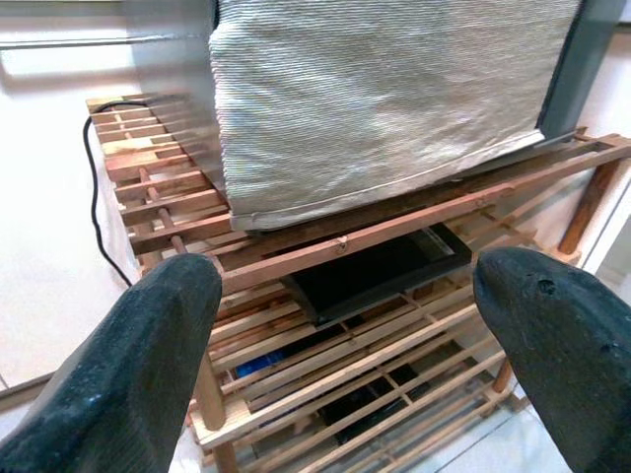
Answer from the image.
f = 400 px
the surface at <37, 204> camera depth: 63.1 cm
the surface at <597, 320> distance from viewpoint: 6.2 cm
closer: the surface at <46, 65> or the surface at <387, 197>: the surface at <387, 197>
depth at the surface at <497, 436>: 82.1 cm
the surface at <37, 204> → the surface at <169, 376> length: 70.1 cm
